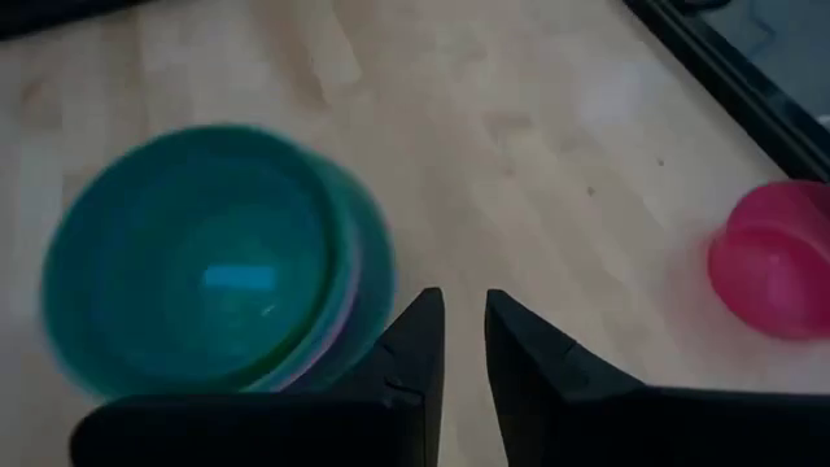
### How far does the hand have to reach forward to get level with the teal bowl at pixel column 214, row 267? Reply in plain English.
Measured along the approach axis, the fingertips are short of the teal bowl at pixel column 214, row 267 by 12.1 centimetres.

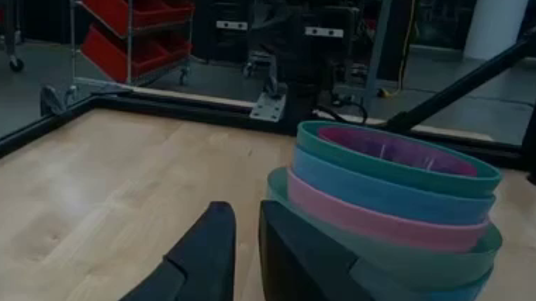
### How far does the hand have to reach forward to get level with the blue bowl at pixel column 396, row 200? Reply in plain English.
Measured along the approach axis, the fingertips are short of the blue bowl at pixel column 396, row 200 by 15.8 centimetres.

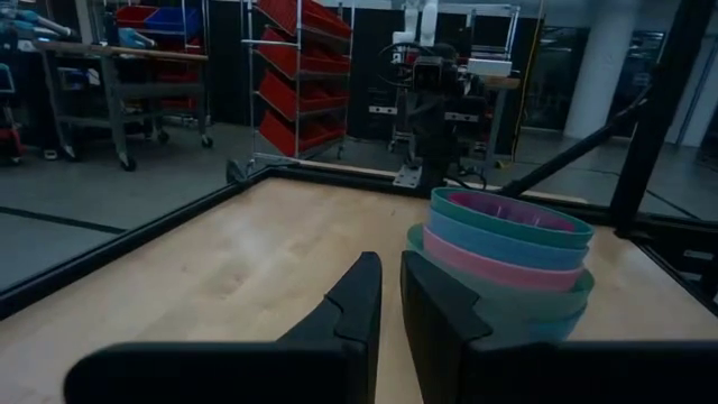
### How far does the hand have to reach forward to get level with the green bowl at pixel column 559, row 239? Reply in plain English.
Measured along the approach axis, the fingertips are short of the green bowl at pixel column 559, row 239 by 16.3 centimetres.

